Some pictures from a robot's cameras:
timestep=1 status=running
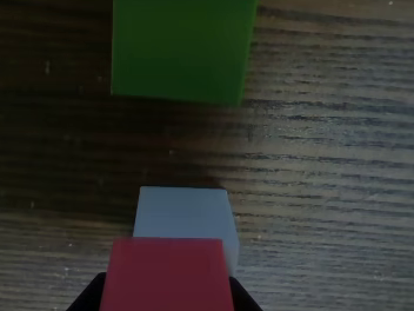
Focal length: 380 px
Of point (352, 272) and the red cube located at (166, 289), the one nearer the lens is the red cube located at (166, 289).
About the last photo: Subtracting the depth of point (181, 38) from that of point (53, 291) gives 56 millimeters.
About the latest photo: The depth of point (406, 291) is 138 millimeters.
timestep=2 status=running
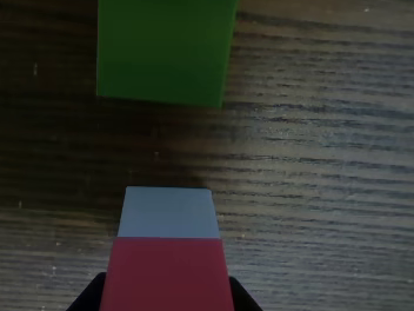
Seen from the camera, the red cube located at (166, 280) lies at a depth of 77 millimeters.
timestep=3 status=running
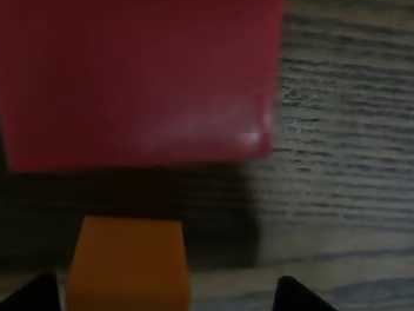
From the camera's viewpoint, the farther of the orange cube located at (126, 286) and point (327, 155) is point (327, 155).
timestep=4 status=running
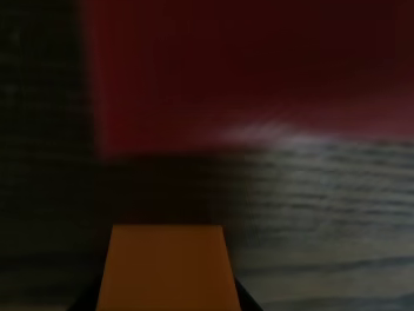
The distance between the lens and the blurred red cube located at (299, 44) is 76 millimeters.
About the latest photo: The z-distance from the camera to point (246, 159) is 85 millimeters.
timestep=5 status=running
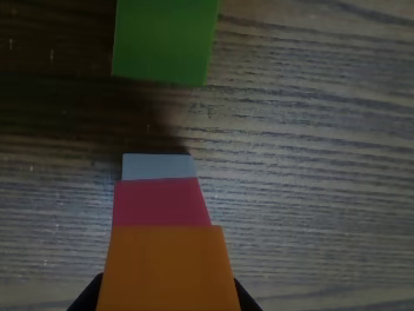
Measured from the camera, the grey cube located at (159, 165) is 134 millimeters away.
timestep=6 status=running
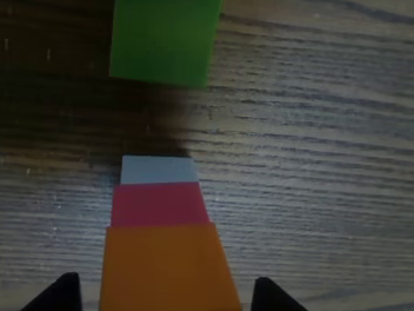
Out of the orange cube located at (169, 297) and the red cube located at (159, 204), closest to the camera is the orange cube.
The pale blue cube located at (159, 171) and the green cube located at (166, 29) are 51 millimeters apart.
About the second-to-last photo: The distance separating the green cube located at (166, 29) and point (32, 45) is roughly 50 millimeters.
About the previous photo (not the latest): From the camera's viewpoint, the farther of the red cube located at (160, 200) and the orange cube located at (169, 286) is the red cube.
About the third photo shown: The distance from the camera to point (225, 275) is 111 millimeters.
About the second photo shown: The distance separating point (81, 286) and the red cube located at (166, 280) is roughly 66 millimeters.
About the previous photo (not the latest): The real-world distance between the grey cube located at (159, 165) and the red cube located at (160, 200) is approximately 30 millimeters.
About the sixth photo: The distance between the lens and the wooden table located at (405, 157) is 158 millimeters.
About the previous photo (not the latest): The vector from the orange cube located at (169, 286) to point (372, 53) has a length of 111 millimeters.
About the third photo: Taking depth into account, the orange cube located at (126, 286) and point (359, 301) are 79 millimeters apart.
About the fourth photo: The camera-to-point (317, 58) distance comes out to 77 millimeters.
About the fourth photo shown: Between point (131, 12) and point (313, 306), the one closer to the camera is point (131, 12).
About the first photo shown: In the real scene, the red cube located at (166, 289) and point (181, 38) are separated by 48 millimeters, point to point.
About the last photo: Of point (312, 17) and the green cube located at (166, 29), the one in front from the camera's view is the green cube located at (166, 29).
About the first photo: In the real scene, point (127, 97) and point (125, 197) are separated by 31 millimeters, point to point.
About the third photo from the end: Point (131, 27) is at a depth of 70 millimeters.
